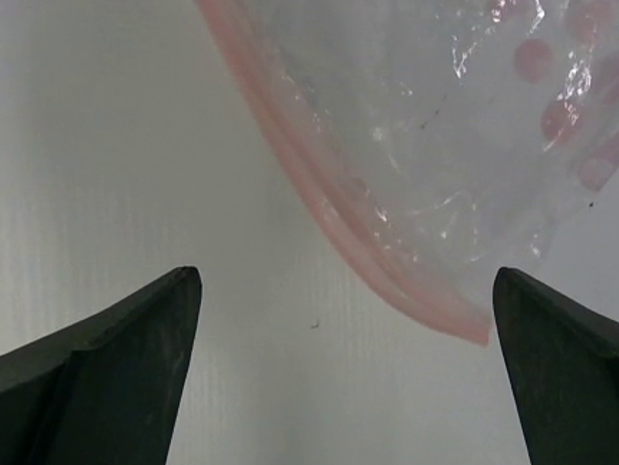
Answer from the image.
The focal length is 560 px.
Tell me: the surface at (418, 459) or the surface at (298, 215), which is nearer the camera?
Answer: surface at (298, 215)
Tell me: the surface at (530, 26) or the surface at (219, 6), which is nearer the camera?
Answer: surface at (219, 6)
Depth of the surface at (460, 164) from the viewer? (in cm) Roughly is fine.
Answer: 31
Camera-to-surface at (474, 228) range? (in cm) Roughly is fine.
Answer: 32
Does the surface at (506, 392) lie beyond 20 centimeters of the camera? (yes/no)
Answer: yes
